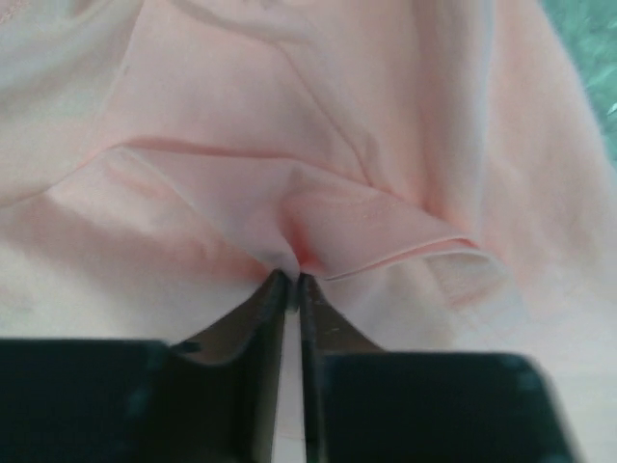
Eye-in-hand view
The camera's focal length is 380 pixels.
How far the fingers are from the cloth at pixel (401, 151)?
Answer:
65 mm.
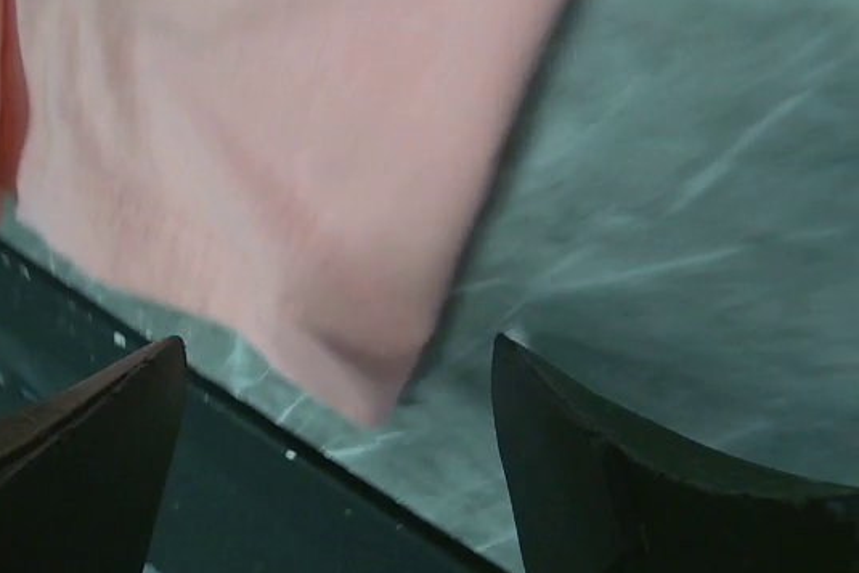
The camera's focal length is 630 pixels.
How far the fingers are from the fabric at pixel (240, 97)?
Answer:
74 mm.
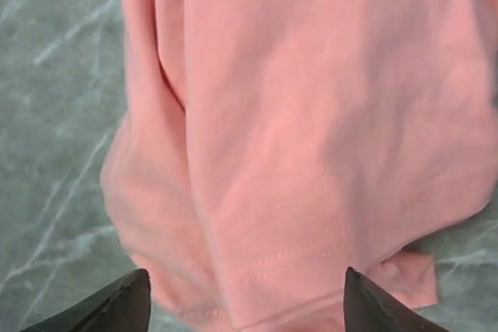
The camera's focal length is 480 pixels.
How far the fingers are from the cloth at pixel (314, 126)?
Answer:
84 mm.
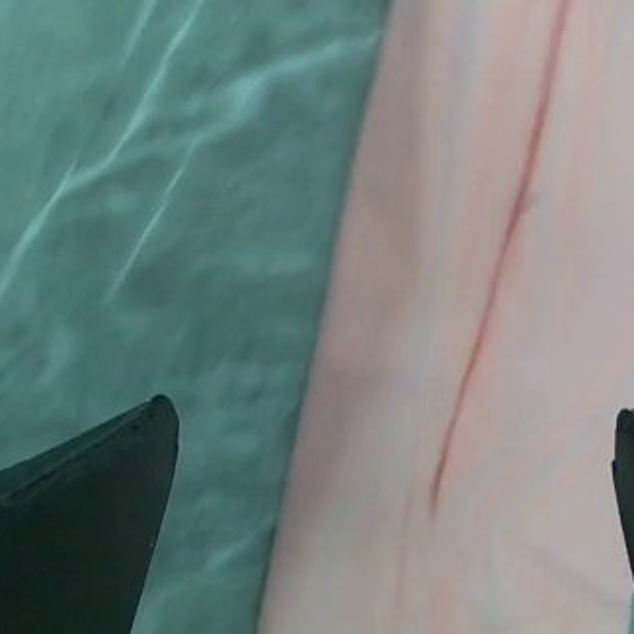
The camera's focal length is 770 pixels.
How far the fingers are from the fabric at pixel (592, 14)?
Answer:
253 mm.
